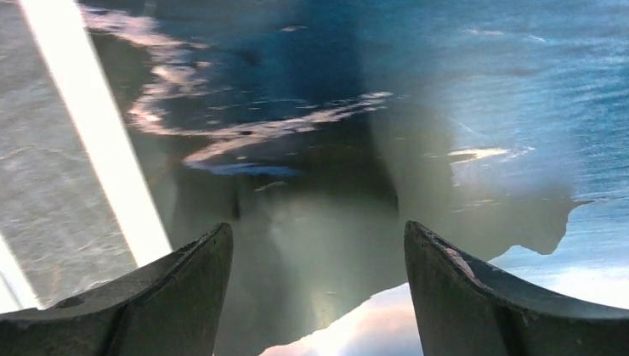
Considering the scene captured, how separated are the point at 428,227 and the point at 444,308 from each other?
6.8 centimetres

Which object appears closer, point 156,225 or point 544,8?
point 544,8

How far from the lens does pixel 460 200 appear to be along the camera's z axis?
0.516 feet

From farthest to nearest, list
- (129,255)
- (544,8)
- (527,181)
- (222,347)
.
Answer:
(222,347) > (129,255) > (527,181) > (544,8)

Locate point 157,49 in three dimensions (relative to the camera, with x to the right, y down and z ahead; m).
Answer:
(-0.057, -0.046, 0.134)

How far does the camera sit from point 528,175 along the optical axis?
0.499 ft

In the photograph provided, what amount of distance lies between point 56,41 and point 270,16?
79 mm

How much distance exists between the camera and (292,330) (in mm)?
191

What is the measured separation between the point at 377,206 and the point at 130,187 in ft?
0.351

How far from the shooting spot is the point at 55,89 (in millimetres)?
142

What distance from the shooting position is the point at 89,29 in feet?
0.433

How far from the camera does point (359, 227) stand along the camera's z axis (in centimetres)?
16.3

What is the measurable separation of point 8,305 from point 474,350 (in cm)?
22.3

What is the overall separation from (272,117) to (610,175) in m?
0.143

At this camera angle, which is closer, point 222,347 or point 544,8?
point 544,8

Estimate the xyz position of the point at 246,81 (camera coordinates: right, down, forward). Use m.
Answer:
(-0.025, -0.036, 0.138)

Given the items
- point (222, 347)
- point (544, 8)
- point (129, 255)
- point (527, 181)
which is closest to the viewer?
point (544, 8)

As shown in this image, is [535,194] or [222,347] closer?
[535,194]

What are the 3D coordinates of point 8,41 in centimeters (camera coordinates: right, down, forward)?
(-11.2, -5.0, 13.6)

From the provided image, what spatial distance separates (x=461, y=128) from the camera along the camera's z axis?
144 mm

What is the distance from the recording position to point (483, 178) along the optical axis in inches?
6.02

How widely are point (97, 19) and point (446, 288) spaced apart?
0.475 feet

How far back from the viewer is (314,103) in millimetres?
141
